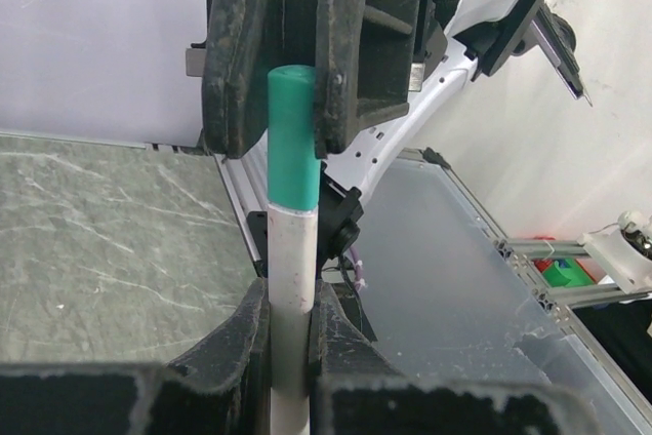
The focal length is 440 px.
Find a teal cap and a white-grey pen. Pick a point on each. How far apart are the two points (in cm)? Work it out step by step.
Teal cap: at (292, 131), depth ≈ 8.8 cm
White-grey pen: at (291, 265), depth ≈ 10.7 cm
Difference in the image plane ≈ 2.8 cm
Depth difference = 10.7 − 8.8 = 1.9 cm
Distance = √(difference in the image plane² + depth difference²) = √(2.8² + 1.9²) = 3.4 cm
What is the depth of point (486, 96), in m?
1.222
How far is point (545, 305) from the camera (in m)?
0.760
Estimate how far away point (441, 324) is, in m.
0.619
